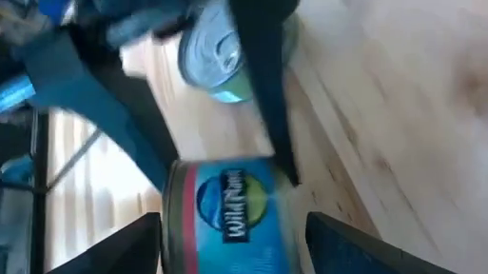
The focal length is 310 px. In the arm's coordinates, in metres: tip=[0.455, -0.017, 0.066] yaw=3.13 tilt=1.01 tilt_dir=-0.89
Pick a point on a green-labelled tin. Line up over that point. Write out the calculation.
Green-labelled tin: pixel (210, 56)
Going straight down, the gripper lands at: (237, 227)
Gap right in the picture ≈ -0.049 m
Gap up in the picture ≈ 0.128 m
Picture right, in the arm's axes = (cos(yaw), sin(yaw)) = (cos(3.13), sin(3.13)) = (-1.000, 0.012)
Picture up, in the arm's axes = (-sin(yaw), cos(yaw)) = (-0.012, -1.000)
Move = gap right × picture right + gap up × picture up = -0.049 × (-1.000, 0.012) + 0.128 × (-0.012, -1.000) = (0.047, -0.129) m
New position = tip + move = (0.455, -0.017) + (0.047, -0.129) = (0.502, -0.146) m
Length of the move = √(0.047² + (-0.129)²) = 0.137 m
Lined up before moving (within 0.02 m)? 0.137 ≥ 0.02, so no
